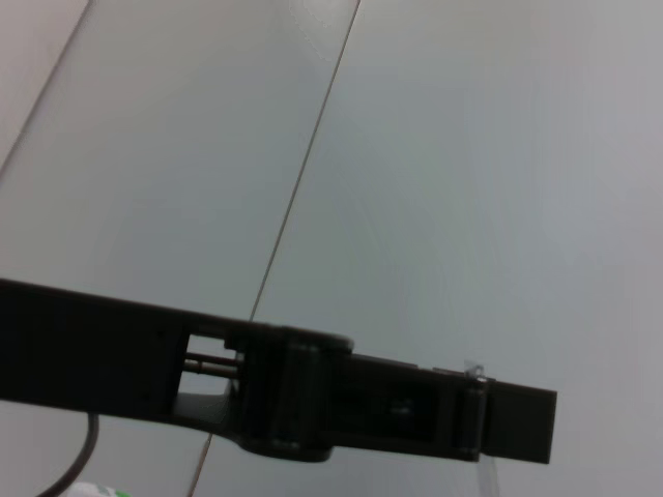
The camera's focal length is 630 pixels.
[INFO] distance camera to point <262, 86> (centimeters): 68.7
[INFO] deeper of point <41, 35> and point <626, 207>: point <41, 35>
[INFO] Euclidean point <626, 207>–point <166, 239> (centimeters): 43.1
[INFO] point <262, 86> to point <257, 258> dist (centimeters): 20.6
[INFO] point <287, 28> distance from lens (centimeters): 70.9
